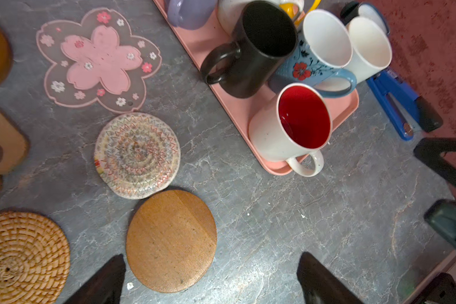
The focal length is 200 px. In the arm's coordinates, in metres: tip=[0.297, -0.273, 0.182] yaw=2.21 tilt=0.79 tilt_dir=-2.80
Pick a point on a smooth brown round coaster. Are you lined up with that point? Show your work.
Smooth brown round coaster: pixel (171, 240)
Going straight down, the gripper lands at: (173, 234)
Error right in the image ≈ -0.001 m
Error up in the image ≈ -0.007 m
Image right, in the arm's axes = (cos(yaw), sin(yaw)) = (cos(2.21), sin(2.21)) = (-0.597, 0.803)
Image up, in the arm's axes = (-sin(yaw), cos(yaw)) = (-0.803, -0.597)
Move = error right × image right + error up × image up = -0.001 × (-0.597, 0.803) + (-0.007) × (-0.803, -0.597) = (0.006, 0.003) m
New position = tip + move = (0.297, -0.273) + (0.006, 0.003) = (0.303, -0.270) m
Length of the move = √(0.006² + 0.003²) = 0.007 m
Lined up (within 0.02 m)? 0.007 < 0.02, so yes
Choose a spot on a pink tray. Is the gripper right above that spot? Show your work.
Pink tray: pixel (199, 40)
Going straight down, the gripper lands at: (173, 234)
Error right in the image ≈ 0.031 m
Error up in the image ≈ 0.278 m
Image right, in the arm's axes = (cos(yaw), sin(yaw)) = (cos(2.21), sin(2.21)) = (-0.597, 0.803)
Image up, in the arm's axes = (-sin(yaw), cos(yaw)) = (-0.803, -0.597)
Move = error right × image right + error up × image up = 0.031 × (-0.597, 0.803) + 0.278 × (-0.803, -0.597) = (-0.242, -0.141) m
New position = tip + move = (0.297, -0.273) + (-0.242, -0.141) = (0.055, -0.414) m
Length of the move = √((-0.242)² + (-0.141)²) = 0.280 m
Lined up (within 0.02 m)? 0.280 ≥ 0.02, so no
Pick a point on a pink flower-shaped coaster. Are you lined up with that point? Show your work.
Pink flower-shaped coaster: pixel (103, 60)
Going straight down, the gripper lands at: (173, 234)
Error right in the image ≈ -0.104 m
Error up in the image ≈ 0.214 m
Image right, in the arm's axes = (cos(yaw), sin(yaw)) = (cos(2.21), sin(2.21)) = (-0.597, 0.803)
Image up, in the arm's axes = (-sin(yaw), cos(yaw)) = (-0.803, -0.597)
Move = error right × image right + error up × image up = -0.104 × (-0.597, 0.803) + 0.214 × (-0.803, -0.597) = (-0.110, -0.211) m
New position = tip + move = (0.297, -0.273) + (-0.110, -0.211) = (0.187, -0.484) m
Length of the move = √((-0.110)² + (-0.211)²) = 0.238 m
Lined up (within 0.02 m)? 0.238 ≥ 0.02, so no
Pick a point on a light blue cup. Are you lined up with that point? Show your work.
Light blue cup: pixel (323, 32)
Going straight down, the gripper lands at: (173, 234)
Error right in the image ≈ 0.196 m
Error up in the image ≈ 0.258 m
Image right, in the arm's axes = (cos(yaw), sin(yaw)) = (cos(2.21), sin(2.21)) = (-0.597, 0.803)
Image up, in the arm's axes = (-sin(yaw), cos(yaw)) = (-0.803, -0.597)
Move = error right × image right + error up × image up = 0.196 × (-0.597, 0.803) + 0.258 × (-0.803, -0.597) = (-0.324, 0.003) m
New position = tip + move = (0.297, -0.273) + (-0.324, 0.003) = (-0.027, -0.270) m
Length of the move = √((-0.324)² + 0.003²) = 0.324 m
Lined up (within 0.02 m)? 0.324 ≥ 0.02, so no
